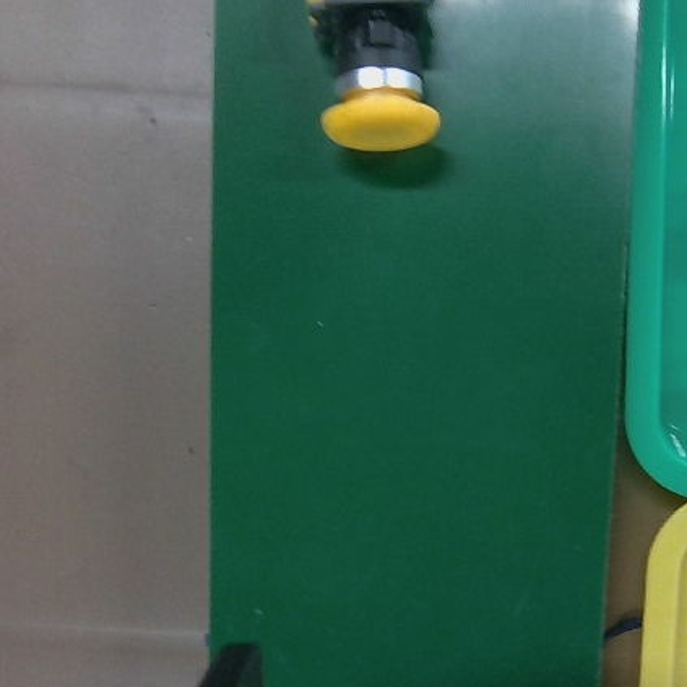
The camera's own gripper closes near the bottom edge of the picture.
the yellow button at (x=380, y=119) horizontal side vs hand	left
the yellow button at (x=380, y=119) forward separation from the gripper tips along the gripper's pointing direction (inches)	3.8
